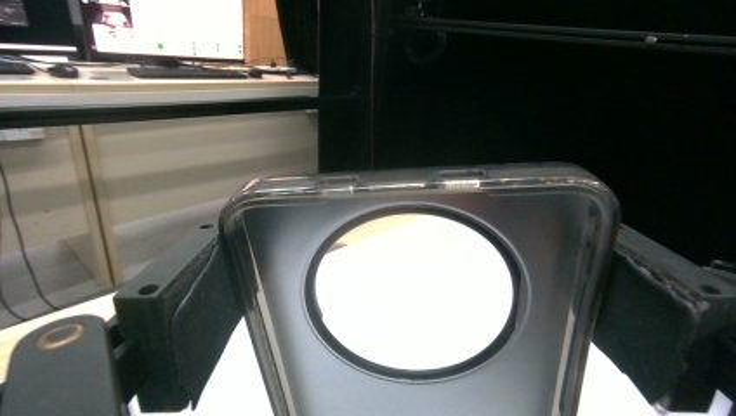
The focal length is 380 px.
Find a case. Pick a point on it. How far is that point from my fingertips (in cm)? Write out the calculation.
Where the fingertips would meet: pixel (400, 232), depth ≈ 11.4 cm
Case: pixel (540, 208), depth ≈ 7.4 cm
Forward = object depth - fingertip depth = 7.4 - 11.4 = -4.0 cm
Right of the fingertips ≈ 2.4 cm
Down from the fingertips ≈ -0.7 cm
Straight-line distance = √(forward² + right² + down²) = √((-4.0)² + 2.4² + (-0.7)²) = 4.7 cm
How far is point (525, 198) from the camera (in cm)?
7.4
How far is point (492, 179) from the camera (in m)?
0.074
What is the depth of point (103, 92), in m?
1.147
